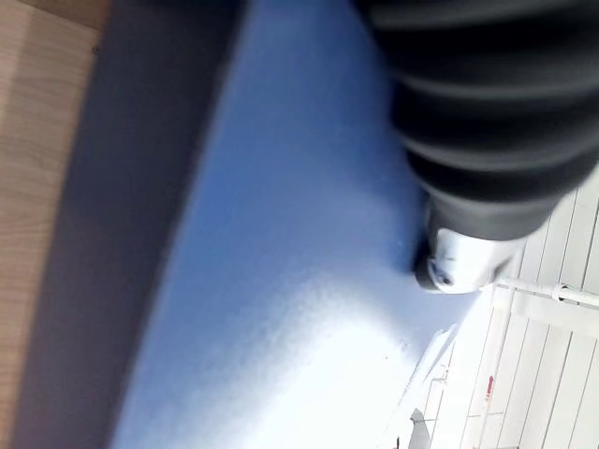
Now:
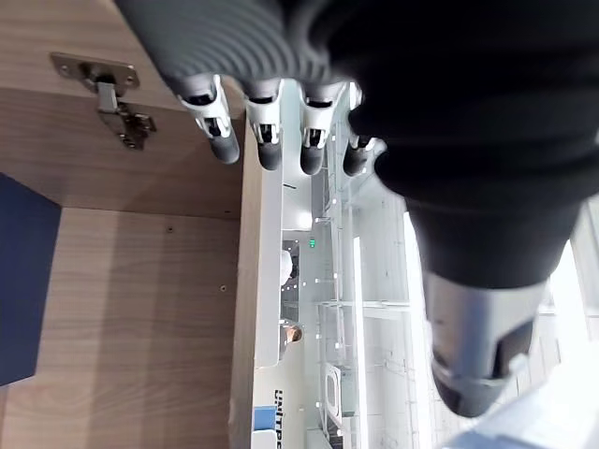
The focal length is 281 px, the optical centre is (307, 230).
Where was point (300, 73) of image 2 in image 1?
moved
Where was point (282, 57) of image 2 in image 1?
moved
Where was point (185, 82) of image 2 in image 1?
moved
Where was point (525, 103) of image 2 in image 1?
on the gripper
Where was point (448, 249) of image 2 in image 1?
on the gripper
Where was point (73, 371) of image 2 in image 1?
out of view
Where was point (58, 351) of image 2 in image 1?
out of view
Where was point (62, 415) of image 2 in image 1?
out of view
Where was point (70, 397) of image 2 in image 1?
out of view
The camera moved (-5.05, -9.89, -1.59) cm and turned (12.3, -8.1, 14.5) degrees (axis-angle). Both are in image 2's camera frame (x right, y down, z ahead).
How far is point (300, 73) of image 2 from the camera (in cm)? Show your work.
Same point in image 1: it moved, so can't triangulate
Estimated depth ≈ 6.4 cm
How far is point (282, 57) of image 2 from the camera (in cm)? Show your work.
Same point in image 1: it moved, so can't triangulate
Estimated depth ≈ 6.2 cm
